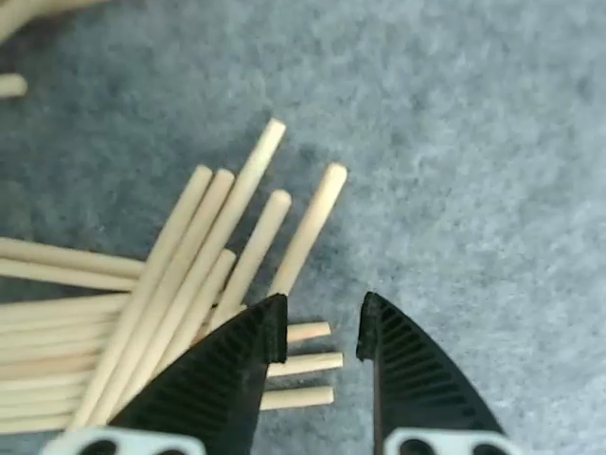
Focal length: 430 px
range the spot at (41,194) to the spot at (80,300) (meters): 0.034
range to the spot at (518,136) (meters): 0.114
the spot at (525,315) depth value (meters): 0.131
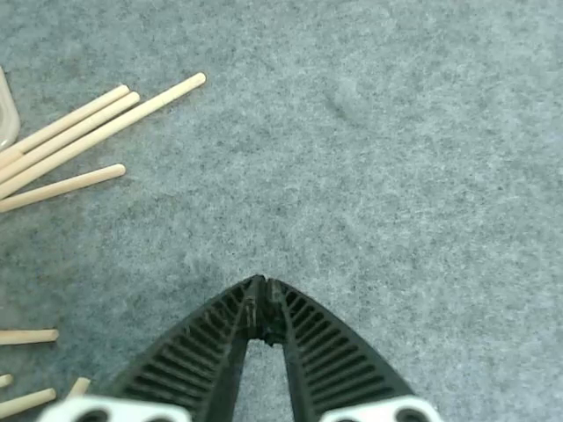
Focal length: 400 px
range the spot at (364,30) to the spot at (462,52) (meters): 0.053
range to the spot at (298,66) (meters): 0.210
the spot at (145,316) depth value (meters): 0.161
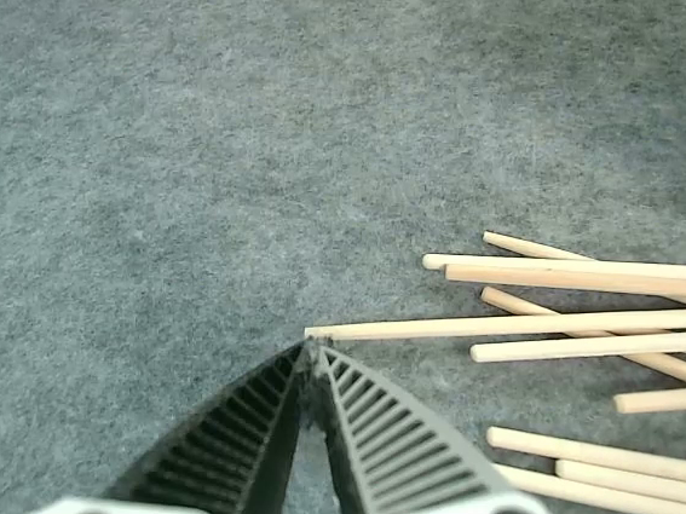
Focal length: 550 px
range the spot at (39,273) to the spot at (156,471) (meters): 0.162
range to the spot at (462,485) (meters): 0.084
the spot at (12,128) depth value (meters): 0.261
